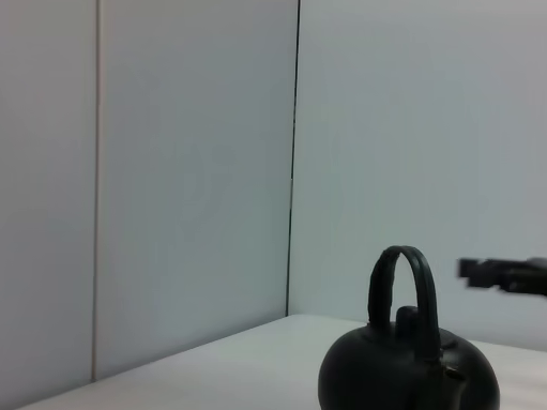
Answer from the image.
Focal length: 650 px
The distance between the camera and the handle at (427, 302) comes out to 46.7 cm.
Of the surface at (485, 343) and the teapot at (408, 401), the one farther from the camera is the surface at (485, 343).
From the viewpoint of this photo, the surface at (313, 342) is 82.0 cm away.
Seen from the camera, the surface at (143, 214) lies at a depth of 69.2 cm.
